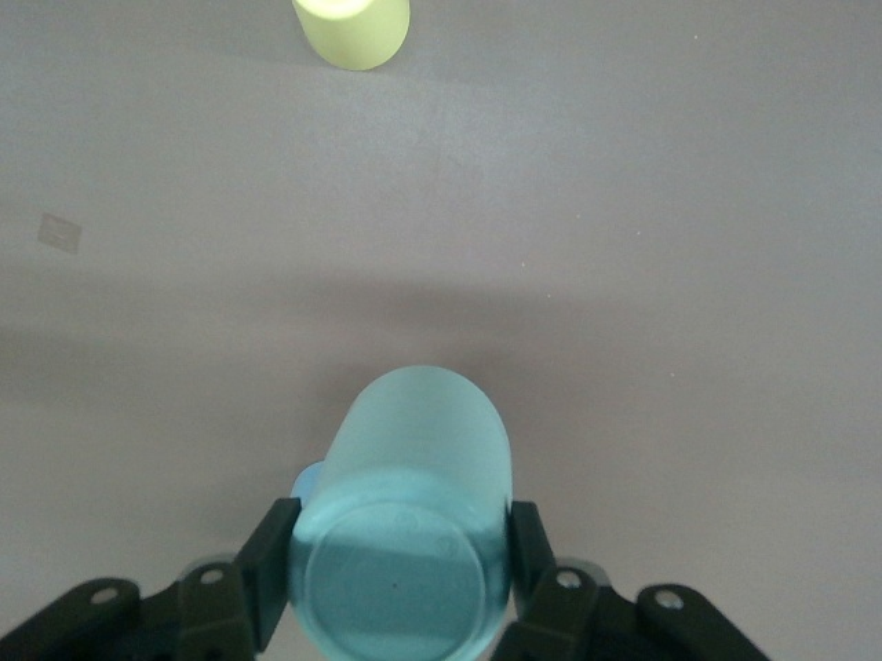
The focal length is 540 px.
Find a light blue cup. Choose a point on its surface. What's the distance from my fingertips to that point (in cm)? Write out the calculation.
Where the fingertips would meet: at (409, 526), depth ≈ 16.4 cm
Light blue cup: at (400, 563), depth ≈ 12.7 cm
Ahead = object depth − fingertip depth = 12.7 − 16.4 = -3.7 cm
Right of the fingertips ≈ 0.0 cm
Down from the fingertips ≈ -0.5 cm
Total distance = √(ahead² + right² + down²) = √((-3.7)² + 0.0² + (-0.5)²) = 3.7 cm
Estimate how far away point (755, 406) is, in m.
0.44
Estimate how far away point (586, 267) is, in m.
0.41
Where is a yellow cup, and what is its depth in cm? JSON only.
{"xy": [356, 35], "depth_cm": 32.1}
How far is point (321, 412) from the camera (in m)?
0.44
